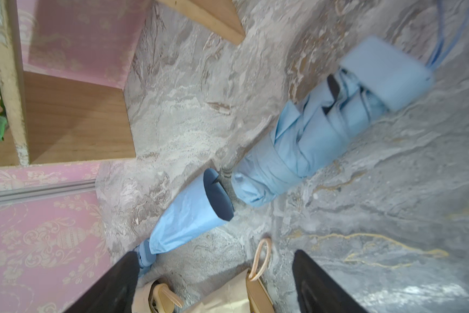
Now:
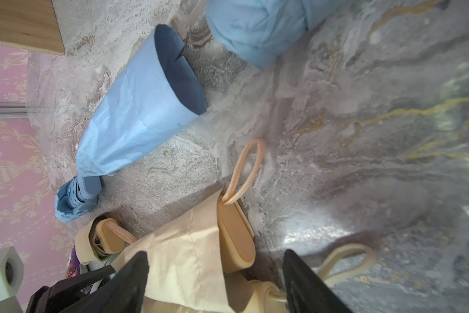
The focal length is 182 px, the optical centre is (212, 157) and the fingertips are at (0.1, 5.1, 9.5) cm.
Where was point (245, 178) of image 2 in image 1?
[262, 262]
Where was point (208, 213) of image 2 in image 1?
[240, 288]
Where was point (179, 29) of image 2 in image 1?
[215, 165]
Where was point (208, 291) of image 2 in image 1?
out of view
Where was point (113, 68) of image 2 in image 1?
[171, 175]
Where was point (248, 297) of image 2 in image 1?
out of view
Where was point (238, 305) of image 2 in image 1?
out of view
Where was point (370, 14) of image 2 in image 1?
[310, 185]
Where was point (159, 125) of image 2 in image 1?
[205, 226]
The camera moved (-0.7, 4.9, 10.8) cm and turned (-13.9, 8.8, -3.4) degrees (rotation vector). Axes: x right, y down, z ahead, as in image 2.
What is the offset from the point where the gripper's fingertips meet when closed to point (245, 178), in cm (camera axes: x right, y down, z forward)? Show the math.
Same point in image 1: (262, 262)
Lens distortion: small, but non-square pixels can throw off triangulation
Depth by eye ≈ 14.7 cm
Right of the camera ≈ 2.7 cm
Down from the camera ≈ 1.5 cm
From the fingertips = (right, down, depth) − fingertips = (2.7, 1.5, 14.7) − (0.1, 5.1, 9.5) = (2.6, -3.6, 5.2) cm
Is that point where the fingertips would close? no
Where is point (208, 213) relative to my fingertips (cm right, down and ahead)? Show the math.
Same point in image 1: (240, 288)
Lens distortion: small, but non-square pixels can throw off triangulation
Depth by eye ≈ 13.9 cm
Right of the camera ≈ -0.3 cm
Down from the camera ≈ 4.0 cm
From the fingertips = (right, down, depth) − fingertips = (-0.3, 4.0, 13.9) − (0.1, 5.1, 9.5) = (-0.4, -1.1, 4.4) cm
Is that point where the fingertips would close? no
